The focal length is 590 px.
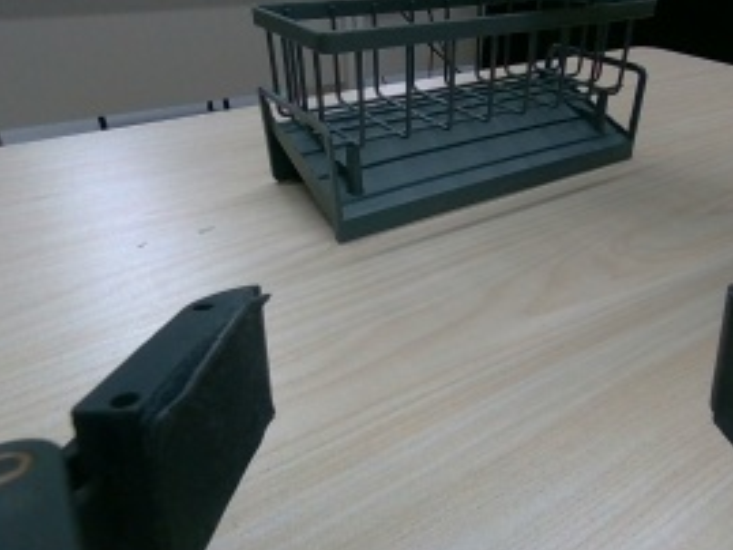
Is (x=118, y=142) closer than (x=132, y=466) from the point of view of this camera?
No

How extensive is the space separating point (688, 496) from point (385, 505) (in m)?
0.095

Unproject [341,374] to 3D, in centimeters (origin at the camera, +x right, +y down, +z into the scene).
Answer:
(-0.9, 3.9, 23.4)

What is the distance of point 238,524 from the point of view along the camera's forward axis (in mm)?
181

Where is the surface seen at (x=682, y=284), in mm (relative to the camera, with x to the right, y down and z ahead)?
(155, 5, 272)

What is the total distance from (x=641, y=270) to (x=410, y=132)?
16.3 centimetres

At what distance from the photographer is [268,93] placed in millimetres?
372

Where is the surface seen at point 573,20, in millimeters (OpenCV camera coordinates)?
(124, -153, 342)

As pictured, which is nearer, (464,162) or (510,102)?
(464,162)

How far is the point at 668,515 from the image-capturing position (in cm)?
17.0

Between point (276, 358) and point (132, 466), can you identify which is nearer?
point (132, 466)

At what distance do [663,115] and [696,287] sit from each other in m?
0.283

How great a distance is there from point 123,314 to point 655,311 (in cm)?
23.8

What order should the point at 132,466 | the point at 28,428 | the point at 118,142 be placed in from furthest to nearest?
the point at 118,142 > the point at 28,428 > the point at 132,466

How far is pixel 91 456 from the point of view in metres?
0.069

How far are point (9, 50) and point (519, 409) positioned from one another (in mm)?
1582

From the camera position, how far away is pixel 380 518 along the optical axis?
0.179m

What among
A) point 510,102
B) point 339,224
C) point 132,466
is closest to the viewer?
point 132,466

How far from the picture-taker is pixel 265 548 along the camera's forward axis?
6.83 inches

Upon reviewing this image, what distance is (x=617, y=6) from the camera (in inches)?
13.71

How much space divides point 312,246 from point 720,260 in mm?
216

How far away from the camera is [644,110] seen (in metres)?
0.501

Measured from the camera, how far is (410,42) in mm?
285
